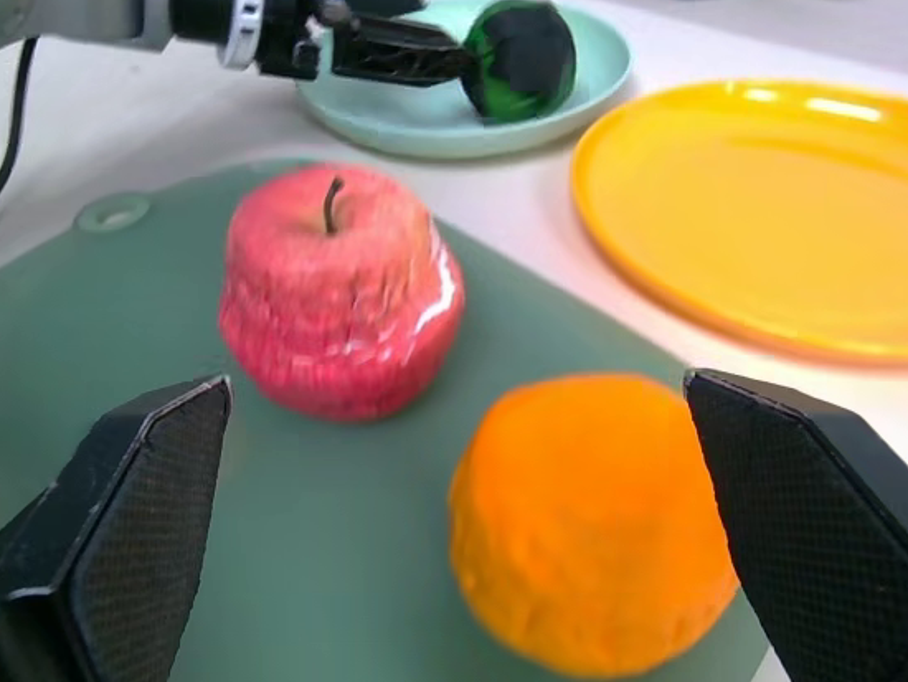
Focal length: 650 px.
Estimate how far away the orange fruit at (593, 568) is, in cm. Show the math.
Physical size ≈ 6.4 cm
Edge pixels: (542, 382), (623, 675)
Apparent size = √((623 − 542)² + (675 − 382)²) = 304 px
Distance from the camera = focal length × physical size / apparent size = 650 × 6.4 / 304 = 13.7 cm
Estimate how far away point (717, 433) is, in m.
0.09
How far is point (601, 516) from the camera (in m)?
0.13
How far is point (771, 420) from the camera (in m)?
0.08
